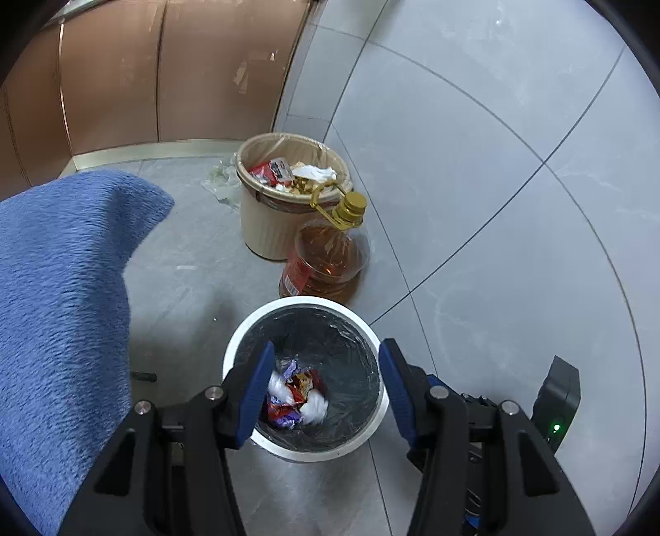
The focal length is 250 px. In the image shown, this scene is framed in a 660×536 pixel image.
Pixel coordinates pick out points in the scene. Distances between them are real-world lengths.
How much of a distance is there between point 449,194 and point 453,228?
51mm

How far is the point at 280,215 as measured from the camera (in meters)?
0.540

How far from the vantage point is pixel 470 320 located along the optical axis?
30.0 cm

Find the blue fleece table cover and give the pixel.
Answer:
(62, 288)

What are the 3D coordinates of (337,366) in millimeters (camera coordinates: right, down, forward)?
(22, 173, 467)

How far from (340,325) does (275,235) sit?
0.303m

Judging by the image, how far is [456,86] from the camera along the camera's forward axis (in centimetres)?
26.4

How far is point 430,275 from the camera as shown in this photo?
0.374 m

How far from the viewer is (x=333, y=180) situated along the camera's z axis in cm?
46.5

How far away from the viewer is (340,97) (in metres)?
0.621

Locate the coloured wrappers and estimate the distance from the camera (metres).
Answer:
(295, 396), 0.445 metres

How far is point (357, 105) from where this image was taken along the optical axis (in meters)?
0.542

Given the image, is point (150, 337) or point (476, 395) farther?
point (150, 337)

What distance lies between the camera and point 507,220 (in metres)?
0.238

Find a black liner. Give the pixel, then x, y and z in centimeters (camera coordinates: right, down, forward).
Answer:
[347, 405], at (3.8, 23.0, 40.9)

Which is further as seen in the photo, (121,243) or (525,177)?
(525,177)

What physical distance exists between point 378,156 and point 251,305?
473mm

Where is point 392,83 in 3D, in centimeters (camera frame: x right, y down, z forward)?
(13.9, -40.5, 40.3)

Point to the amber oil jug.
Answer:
(330, 255)

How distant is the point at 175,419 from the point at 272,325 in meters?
0.333

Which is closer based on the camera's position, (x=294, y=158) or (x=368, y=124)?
(x=368, y=124)
